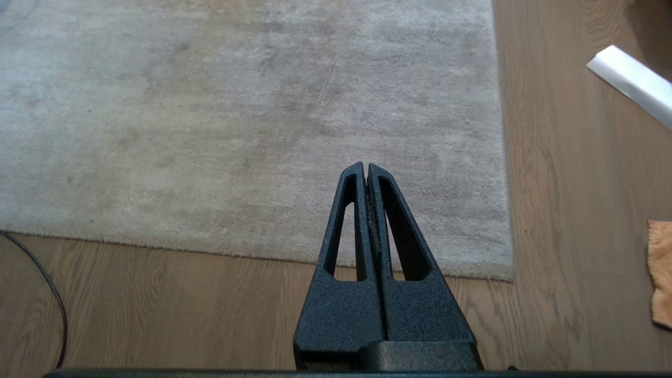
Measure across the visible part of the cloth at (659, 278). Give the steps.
True span ≈ 22.5 cm
Edges: (659, 221), (659, 325)
Apparent span = 325 − 221 = 104 px
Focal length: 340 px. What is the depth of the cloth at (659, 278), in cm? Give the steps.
Depth = focal length × true span ÷ apparent span = 340 × 22.5 ÷ 104 = 73.6 cm
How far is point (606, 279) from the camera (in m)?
0.711
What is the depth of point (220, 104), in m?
0.868
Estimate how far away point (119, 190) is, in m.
0.787
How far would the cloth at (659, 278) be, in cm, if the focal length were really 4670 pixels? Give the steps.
Depth = focal length × true span ÷ apparent span = 4670 × 22.5 ÷ 104 = 1010.3 cm
